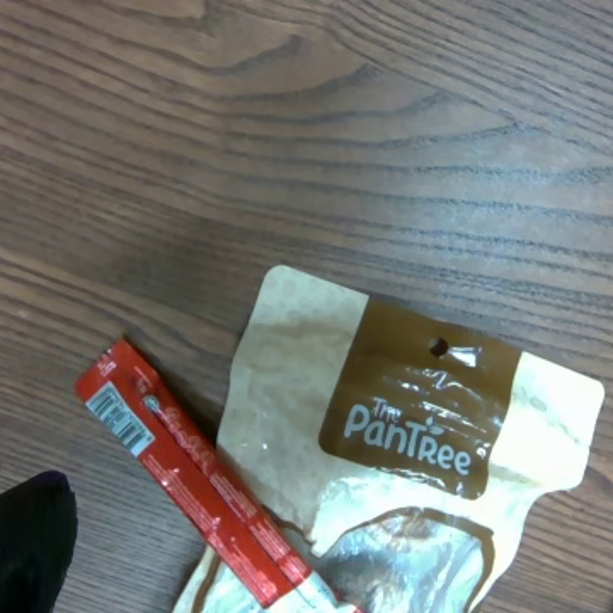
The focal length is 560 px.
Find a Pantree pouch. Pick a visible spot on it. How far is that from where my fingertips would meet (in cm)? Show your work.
Where the fingertips would meet: pixel (352, 504), depth ≈ 9.5 cm
Pantree pouch: pixel (402, 428), depth ≈ 22.0 cm
Forward = object depth - fingertip depth = 22.0 - 9.5 = 12.5 cm
Right of the fingertips ≈ 1.9 cm
Down from the fingertips ≈ 1.4 cm
Straight-line distance = sqrt(forward^2 + right^2 + down^2) = sqrt(12.5^2 + 1.9^2 + 1.4^2) = 12.7 cm
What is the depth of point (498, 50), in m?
0.22
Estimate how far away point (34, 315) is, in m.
0.23
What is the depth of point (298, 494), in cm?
22.4
